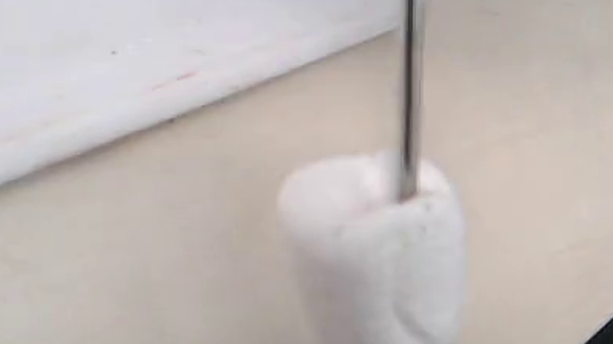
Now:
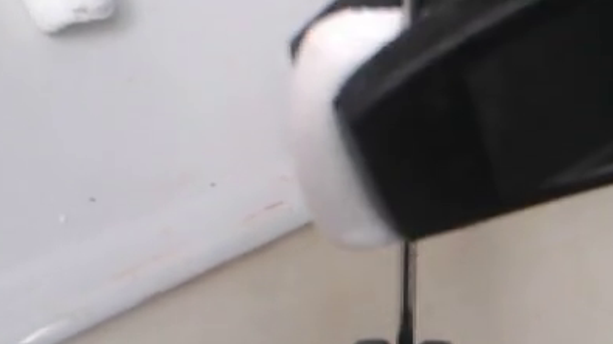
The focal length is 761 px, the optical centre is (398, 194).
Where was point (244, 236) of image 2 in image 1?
[152, 108]
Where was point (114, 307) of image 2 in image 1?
[1, 175]
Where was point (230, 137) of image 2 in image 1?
out of view
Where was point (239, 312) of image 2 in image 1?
[150, 190]
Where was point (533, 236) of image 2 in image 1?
[468, 130]
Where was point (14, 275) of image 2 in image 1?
out of view
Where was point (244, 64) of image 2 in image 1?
out of view
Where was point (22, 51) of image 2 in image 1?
out of view
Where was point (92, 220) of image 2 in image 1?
out of view
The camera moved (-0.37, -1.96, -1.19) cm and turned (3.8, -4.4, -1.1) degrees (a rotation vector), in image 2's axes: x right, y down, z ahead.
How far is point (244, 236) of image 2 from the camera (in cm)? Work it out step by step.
In image 1: (152, 108)
Lens distortion: small
Without the rotation = (152, 108) rotated by (-3.8, 4.4, 1.1) degrees = (217, 156)
Shift in y = 156 − 236 = -80 px
Pixels from centre = 156 − 194 = -38 px
Depth = (focal length × move down − pixels from centre × move ahead) / shift = (761 × (-1.96) − (-38) × (-1.19)) / (-80) = (-1491.56 − 45.22) / (-80) = -1536.78 / (-80) = 19.2 cm
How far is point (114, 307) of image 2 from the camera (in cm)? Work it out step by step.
In image 1: (1, 175)
Lens distortion: small
Without the rotation = (1, 175) rotated by (-3.8, 4.4, 1.1) degrees = (72, 218)
Shift in y = 218 − 307 = -89 px
Pixels from centre = 218 − 194 = 24 px
Depth = (focal length × move down − pixels from centre × move ahead) / shift = (761 × (-1.96) − 24 × (-1.19)) / (-89) = (-1491.56 − (-28.56)) / (-89) = -1463 / (-89) = 16.4 cm
